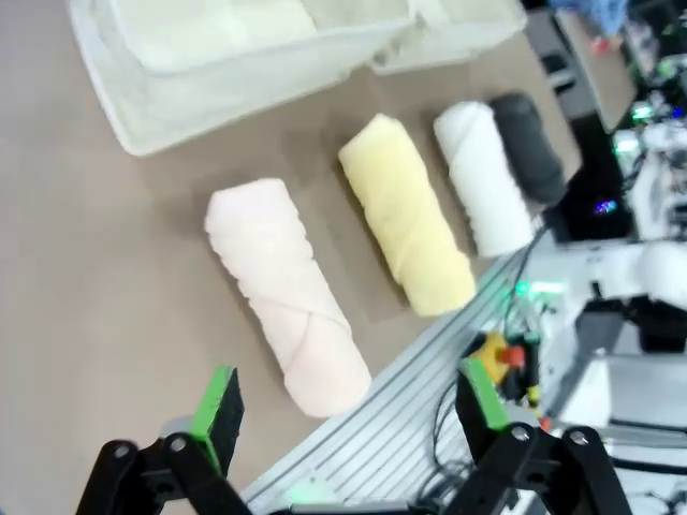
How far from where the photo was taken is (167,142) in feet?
1.055

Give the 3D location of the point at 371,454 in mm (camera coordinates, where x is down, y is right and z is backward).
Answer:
(309, 47, -579)

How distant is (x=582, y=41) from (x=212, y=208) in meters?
1.885

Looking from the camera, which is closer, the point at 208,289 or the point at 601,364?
the point at 208,289

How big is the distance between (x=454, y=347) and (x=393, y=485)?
279 millimetres

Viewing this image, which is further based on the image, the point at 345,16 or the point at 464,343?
the point at 464,343

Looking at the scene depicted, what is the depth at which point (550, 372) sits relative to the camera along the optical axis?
0.897 metres

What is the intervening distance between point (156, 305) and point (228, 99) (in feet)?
0.608

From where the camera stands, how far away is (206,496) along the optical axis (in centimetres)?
7.3

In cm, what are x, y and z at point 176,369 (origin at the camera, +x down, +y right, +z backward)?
(9.4, -14.7, -31.4)

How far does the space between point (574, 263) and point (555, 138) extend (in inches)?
11.03

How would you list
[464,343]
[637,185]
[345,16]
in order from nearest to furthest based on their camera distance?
[345,16], [464,343], [637,185]

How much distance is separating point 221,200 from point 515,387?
2.472 feet

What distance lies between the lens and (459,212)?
1.729 feet

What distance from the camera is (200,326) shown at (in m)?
0.330

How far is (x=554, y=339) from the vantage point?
2.941 ft

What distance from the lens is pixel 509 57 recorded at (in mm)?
678

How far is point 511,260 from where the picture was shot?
844mm

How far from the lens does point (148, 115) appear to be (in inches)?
9.93

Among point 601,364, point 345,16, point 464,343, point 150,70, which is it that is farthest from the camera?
point 601,364

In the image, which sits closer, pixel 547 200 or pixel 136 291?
pixel 136 291

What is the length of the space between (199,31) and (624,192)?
182.0 centimetres

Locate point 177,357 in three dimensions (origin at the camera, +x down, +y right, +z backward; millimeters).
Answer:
(83, -145, -316)
